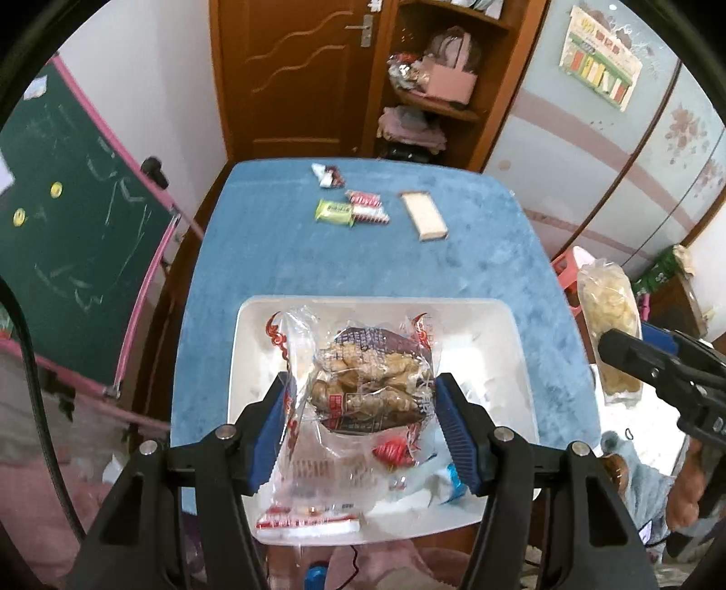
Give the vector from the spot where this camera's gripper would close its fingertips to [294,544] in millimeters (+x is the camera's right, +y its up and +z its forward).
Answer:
(-56, -168, 40)

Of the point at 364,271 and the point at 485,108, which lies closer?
the point at 364,271

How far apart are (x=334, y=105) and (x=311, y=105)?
13.1 cm

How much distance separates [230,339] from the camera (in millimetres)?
343

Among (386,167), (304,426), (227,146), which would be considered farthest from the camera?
(227,146)

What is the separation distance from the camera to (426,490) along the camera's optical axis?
0.277 meters

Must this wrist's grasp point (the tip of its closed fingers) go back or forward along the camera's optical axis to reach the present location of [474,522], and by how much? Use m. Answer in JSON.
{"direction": "forward", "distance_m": 0.059}

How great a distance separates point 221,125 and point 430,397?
1791 mm

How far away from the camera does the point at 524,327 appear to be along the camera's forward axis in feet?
1.322

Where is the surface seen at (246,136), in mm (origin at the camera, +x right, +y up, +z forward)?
(-690, 1039, 1356)

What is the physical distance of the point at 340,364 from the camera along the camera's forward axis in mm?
112

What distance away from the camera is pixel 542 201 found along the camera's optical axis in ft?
3.398

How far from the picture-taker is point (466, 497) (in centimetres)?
27.5

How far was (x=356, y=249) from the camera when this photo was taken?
1.433ft

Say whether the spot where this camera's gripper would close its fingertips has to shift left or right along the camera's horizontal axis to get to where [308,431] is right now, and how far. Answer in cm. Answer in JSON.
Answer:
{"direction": "left", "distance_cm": 2.2}

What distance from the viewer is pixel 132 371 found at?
77.7cm

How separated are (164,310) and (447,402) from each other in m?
1.264

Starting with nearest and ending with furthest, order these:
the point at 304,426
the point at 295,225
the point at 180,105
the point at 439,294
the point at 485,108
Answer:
the point at 304,426 < the point at 439,294 < the point at 295,225 < the point at 485,108 < the point at 180,105

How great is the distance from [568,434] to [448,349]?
0.849ft

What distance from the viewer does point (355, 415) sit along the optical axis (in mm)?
106

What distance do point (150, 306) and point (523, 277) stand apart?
1.250 meters

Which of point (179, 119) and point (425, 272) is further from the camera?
point (179, 119)

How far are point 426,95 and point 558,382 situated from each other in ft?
3.365

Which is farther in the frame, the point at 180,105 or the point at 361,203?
the point at 180,105

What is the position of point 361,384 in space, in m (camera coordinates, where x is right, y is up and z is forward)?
(0.000, -0.030, 0.108)

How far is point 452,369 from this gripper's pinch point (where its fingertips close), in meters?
0.261

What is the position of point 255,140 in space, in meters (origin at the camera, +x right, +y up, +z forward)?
(-0.640, 1.024, 1.393)
